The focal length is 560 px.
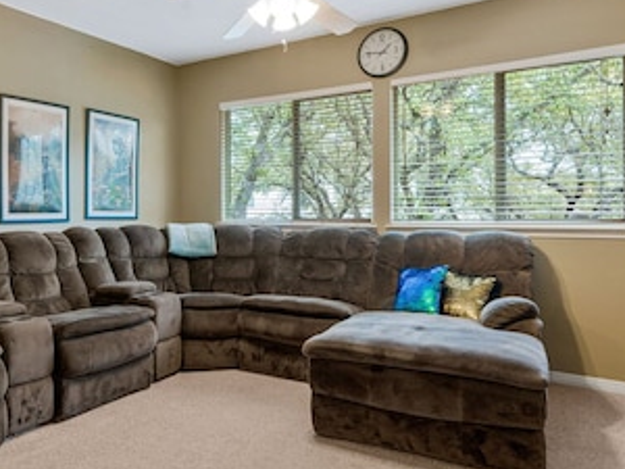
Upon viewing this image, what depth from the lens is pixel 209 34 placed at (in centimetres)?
481

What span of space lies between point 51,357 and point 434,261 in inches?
106

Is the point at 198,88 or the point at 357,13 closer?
the point at 357,13

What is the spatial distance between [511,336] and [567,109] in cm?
194

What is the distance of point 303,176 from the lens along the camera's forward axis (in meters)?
5.34

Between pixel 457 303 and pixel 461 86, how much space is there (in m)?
1.73

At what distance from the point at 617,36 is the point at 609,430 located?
2.48 m

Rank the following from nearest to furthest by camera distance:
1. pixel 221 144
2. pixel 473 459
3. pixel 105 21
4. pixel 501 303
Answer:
pixel 473 459
pixel 501 303
pixel 105 21
pixel 221 144

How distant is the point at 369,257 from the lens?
15.1ft

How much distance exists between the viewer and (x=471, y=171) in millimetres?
4673

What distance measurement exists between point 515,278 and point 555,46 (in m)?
1.64

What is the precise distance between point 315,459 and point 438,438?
22.7 inches

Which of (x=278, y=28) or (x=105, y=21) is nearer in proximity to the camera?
(x=278, y=28)

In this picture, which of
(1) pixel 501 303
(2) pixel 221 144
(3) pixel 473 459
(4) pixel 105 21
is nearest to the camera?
(3) pixel 473 459

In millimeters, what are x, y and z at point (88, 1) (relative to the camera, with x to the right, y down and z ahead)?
(-1643, -1724, 3844)

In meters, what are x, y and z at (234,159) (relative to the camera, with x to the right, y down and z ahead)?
(-0.82, -0.76, 5.65)

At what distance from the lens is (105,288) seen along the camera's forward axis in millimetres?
3848

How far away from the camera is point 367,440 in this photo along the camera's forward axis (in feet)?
9.84

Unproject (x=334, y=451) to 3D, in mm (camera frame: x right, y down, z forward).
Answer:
(74, 1062, 2920)

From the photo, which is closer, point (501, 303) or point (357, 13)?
point (501, 303)

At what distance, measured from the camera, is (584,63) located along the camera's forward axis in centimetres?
437

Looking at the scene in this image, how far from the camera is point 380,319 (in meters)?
3.60

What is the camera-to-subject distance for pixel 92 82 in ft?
15.3
